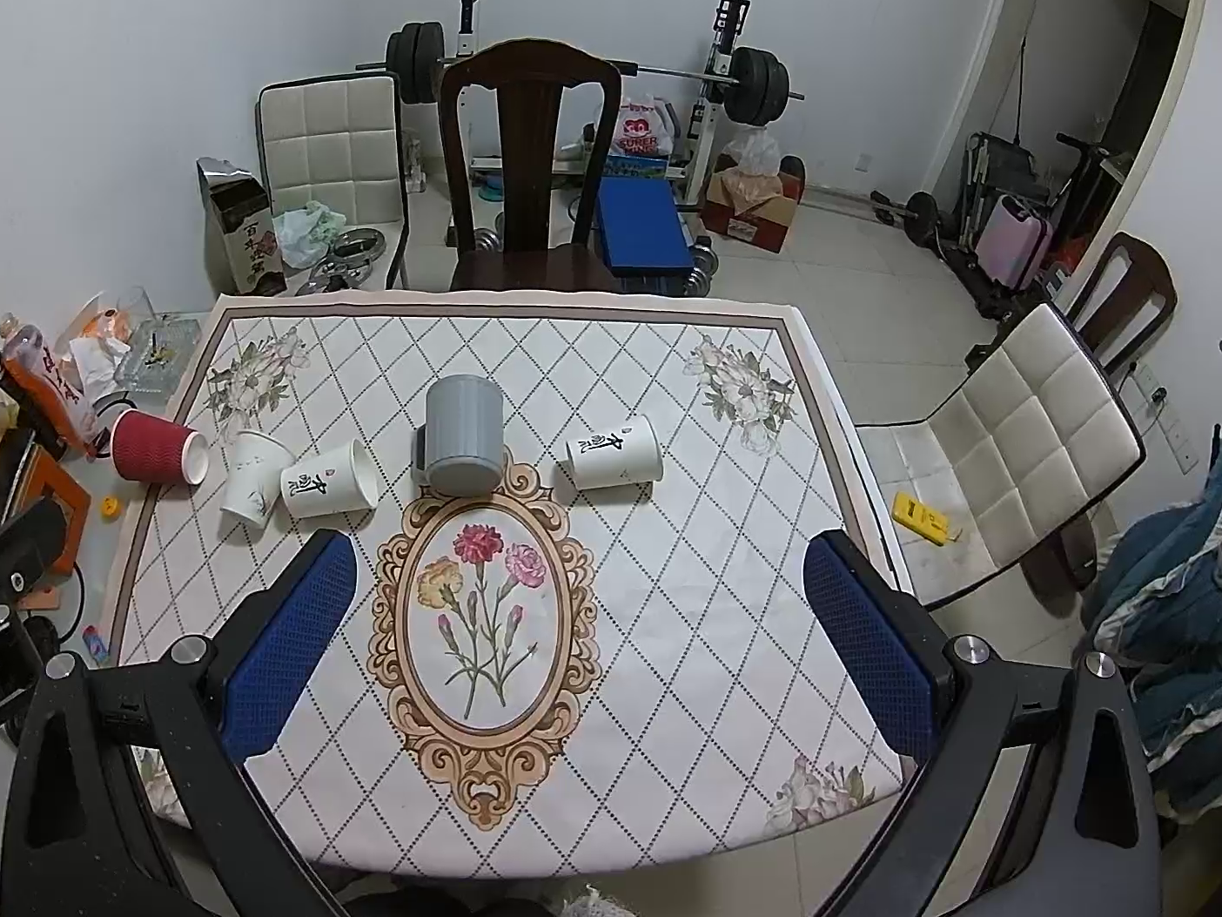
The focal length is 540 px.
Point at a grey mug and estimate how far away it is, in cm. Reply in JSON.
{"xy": [464, 434], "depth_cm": 49.8}
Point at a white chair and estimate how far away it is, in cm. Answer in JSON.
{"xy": [1020, 451], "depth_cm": 79.2}
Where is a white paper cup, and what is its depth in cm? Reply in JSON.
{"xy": [257, 476], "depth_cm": 46.3}
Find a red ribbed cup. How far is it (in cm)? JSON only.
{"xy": [154, 448], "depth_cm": 44.9}
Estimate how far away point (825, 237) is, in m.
2.35
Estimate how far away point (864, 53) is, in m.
1.90
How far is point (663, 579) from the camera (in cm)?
49.9
